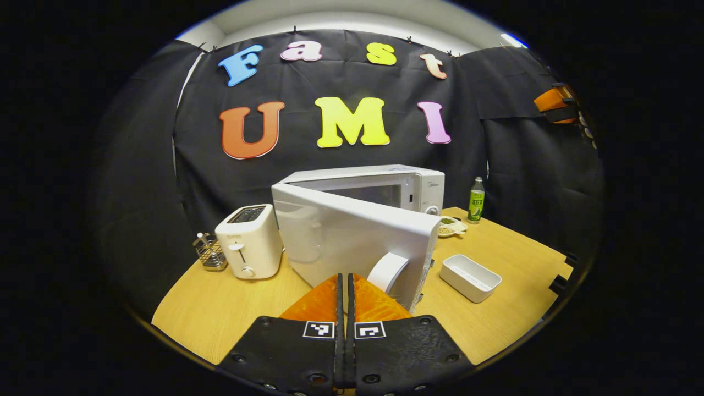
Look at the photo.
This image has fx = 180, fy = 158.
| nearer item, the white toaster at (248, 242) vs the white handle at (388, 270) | white handle |
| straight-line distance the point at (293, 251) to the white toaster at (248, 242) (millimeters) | 95 |
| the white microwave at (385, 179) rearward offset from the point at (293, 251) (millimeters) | 62 |
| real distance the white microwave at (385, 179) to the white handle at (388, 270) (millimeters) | 278 |
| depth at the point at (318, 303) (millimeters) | 93 |
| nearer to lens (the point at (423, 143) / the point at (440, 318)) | point at (440, 318) |
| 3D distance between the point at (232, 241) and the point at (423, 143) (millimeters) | 902 |
